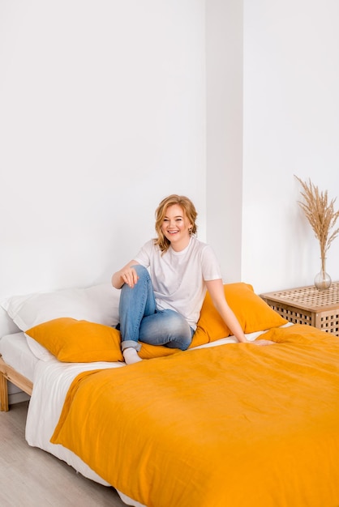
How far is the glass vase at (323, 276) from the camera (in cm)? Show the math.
Endpoints: (321, 260), (329, 287)
Real size ~ 17.2 cm
Size in pixels = sqrt((329 - 321)**2 + (287 - 260)**2) = 28 px
Focal length ~ 590 px
Depth = focal length * real size / size in pixels = 590 * 17.2 / 28 = 362.4 cm
